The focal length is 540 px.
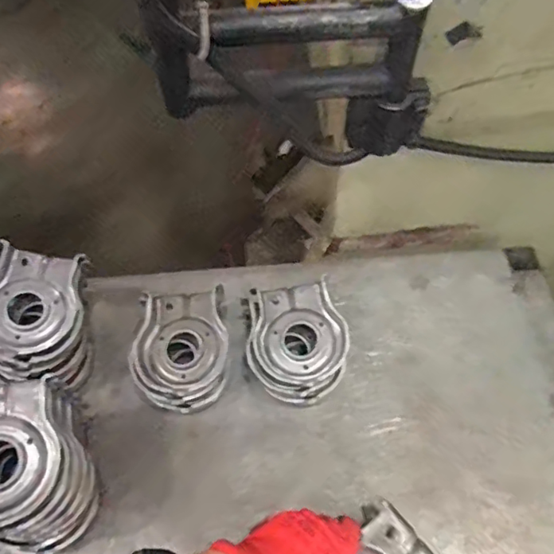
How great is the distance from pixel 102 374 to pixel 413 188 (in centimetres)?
45.4

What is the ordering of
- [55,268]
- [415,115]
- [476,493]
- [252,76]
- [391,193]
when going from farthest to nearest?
1. [391,193]
2. [55,268]
3. [476,493]
4. [415,115]
5. [252,76]

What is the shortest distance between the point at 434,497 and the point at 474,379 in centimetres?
14.7

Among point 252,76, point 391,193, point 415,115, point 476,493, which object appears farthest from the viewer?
point 391,193

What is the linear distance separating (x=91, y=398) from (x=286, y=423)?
232 mm

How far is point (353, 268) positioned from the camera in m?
0.699

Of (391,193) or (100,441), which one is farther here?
(391,193)

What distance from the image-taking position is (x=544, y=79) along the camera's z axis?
20.10 inches

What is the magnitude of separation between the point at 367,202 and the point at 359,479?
1.118 ft

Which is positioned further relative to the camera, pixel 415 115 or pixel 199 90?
pixel 415 115

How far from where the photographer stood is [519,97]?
526mm

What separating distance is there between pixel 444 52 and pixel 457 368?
0.352m

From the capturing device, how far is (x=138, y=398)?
627 mm

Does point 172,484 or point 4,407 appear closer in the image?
point 4,407

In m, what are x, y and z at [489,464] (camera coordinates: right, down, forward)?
(0.227, 0.200, 0.573)

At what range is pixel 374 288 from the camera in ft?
2.249

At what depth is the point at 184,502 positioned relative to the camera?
557 millimetres

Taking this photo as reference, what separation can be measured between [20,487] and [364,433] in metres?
0.345

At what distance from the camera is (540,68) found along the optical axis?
0.498 m

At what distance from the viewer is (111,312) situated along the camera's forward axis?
68.0cm

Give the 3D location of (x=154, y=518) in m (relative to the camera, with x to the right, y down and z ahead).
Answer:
(-0.126, 0.248, 0.551)

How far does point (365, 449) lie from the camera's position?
23.09 inches

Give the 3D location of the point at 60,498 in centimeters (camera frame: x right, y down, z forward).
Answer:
(-19.2, 19.7, 47.5)
